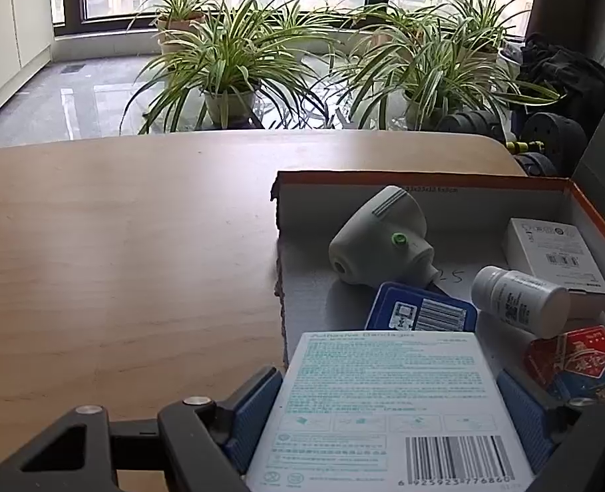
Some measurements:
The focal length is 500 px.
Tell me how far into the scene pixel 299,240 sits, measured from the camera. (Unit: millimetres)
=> About 353 millimetres.
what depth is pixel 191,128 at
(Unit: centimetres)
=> That's 125 centimetres.
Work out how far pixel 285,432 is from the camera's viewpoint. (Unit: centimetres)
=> The depth is 10 centimetres.
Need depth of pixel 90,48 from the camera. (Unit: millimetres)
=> About 1723 millimetres from the camera.
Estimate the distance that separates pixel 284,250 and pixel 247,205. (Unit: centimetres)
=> Somewhere around 7 centimetres.
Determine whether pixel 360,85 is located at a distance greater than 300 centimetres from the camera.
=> no
